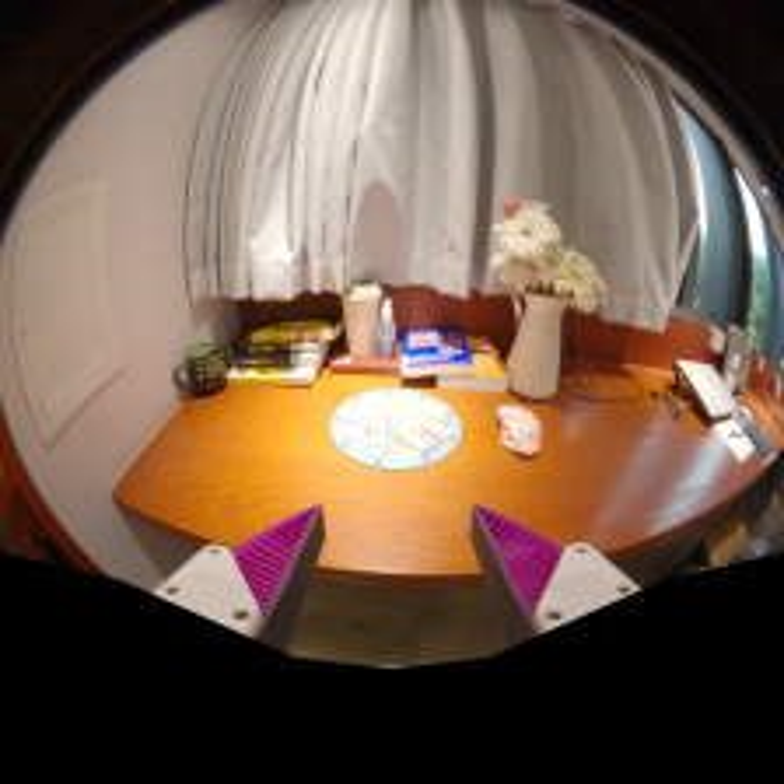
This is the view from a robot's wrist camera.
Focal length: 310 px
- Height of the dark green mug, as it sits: 10.0 cm
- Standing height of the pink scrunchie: 3.8 cm
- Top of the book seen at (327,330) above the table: 9.7 cm
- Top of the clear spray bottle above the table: 14.2 cm
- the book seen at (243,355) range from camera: 65.0 cm
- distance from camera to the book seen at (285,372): 62.7 cm
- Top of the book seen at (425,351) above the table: 6.2 cm
